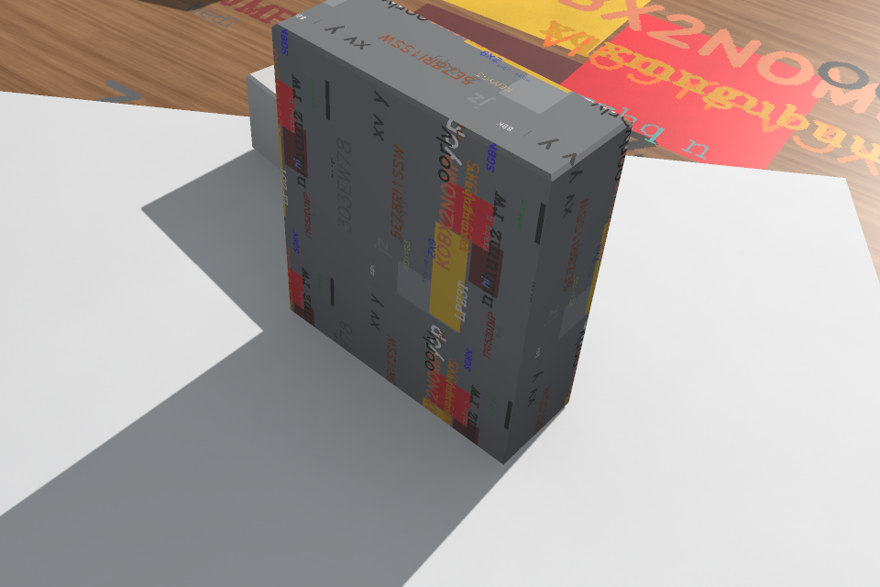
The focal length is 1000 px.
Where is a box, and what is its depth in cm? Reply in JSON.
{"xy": [442, 212], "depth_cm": 19.8}
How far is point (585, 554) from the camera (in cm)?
21.6
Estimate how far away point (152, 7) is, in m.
0.375
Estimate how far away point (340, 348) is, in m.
0.255
